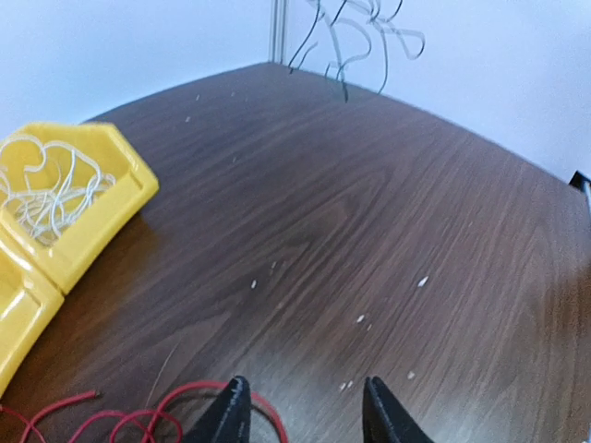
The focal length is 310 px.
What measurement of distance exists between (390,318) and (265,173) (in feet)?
0.605

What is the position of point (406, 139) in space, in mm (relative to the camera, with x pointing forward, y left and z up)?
(392, -140, 123)

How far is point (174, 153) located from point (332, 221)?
19.8cm

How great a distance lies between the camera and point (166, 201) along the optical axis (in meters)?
0.263

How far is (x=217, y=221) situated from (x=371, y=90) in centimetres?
43.4

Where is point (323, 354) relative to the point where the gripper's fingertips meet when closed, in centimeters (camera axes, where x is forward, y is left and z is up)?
(8.2, -1.1, -2.1)

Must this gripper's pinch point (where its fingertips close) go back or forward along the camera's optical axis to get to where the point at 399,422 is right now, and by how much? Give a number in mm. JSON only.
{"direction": "back", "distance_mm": 29}

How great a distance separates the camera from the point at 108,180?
0.228 metres

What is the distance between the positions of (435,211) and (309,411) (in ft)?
0.712

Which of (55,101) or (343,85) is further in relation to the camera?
(343,85)

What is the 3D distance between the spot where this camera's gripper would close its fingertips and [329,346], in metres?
0.090

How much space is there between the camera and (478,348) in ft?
0.590

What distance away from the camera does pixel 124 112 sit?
0.409m

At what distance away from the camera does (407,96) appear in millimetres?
544

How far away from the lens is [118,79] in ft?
1.423

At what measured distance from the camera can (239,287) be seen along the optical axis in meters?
0.206

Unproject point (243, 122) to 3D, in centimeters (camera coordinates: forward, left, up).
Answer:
(38.9, 7.9, 14.3)

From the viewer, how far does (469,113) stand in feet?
1.574

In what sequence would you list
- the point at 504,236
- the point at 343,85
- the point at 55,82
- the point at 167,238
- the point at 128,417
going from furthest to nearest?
the point at 343,85 > the point at 55,82 > the point at 504,236 > the point at 167,238 > the point at 128,417

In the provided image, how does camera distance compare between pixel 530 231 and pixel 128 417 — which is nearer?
pixel 128 417

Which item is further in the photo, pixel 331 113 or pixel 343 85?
pixel 343 85

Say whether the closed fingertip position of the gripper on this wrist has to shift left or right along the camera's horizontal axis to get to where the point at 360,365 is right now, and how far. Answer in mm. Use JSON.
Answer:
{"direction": "right", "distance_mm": 33}

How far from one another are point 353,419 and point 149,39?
1.994 ft

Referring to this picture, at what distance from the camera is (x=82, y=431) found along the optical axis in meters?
0.120

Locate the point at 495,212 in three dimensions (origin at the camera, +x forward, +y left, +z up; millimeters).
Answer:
(293, -209, 20)

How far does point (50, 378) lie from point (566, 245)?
482 millimetres

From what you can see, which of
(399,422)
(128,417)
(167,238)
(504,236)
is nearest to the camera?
(399,422)
